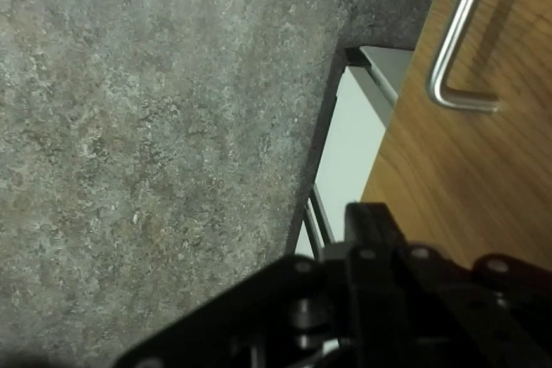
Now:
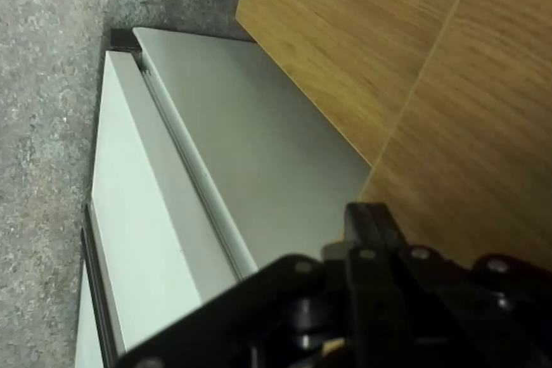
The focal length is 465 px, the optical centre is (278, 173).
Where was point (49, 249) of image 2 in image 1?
[266, 226]
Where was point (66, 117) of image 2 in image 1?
[297, 118]
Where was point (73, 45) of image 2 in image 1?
[311, 62]
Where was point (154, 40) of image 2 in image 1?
[379, 56]
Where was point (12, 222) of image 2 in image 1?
[245, 200]
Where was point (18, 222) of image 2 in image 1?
[249, 200]
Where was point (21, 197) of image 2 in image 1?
[255, 181]
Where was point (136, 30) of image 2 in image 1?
[363, 48]
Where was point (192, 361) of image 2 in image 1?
on the gripper
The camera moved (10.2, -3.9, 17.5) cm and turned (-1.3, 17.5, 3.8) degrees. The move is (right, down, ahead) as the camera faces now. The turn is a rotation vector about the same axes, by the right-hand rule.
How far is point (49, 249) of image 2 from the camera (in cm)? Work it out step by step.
Match in image 1: (266, 226)
Lens distortion: small
Corrected for the turn = (266, 226) rotated by (1.3, -17.5, -3.8) degrees = (122, 224)
Parallax in x = 122 − 49 = 73 px
Pixels from centre = 122 − 278 = -156 px
Depth = (focal length × move right − pixels from centre × move ahead) / parallax = (465 × 10.2 − (-156) × 17.5) / 73 = (4743 − (-2730)) / 73 = 7473 / 73 = 102.4 cm
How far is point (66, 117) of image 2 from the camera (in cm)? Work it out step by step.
Match in image 1: (297, 118)
Lens distortion: small
Corrected for the turn = (297, 118) rotated by (1.3, -17.5, -3.8) degrees = (148, 109)
Parallax in x = 148 − 66 = 82 px
Pixels from centre = 148 − 278 = -130 px
Depth = (focal length × move right − pixels from centre × move ahead) / parallax = (465 × 10.2 − (-130) × 17.5) / 82 = (4743 − (-2275)) / 82 = 7018 / 82 = 85.6 cm
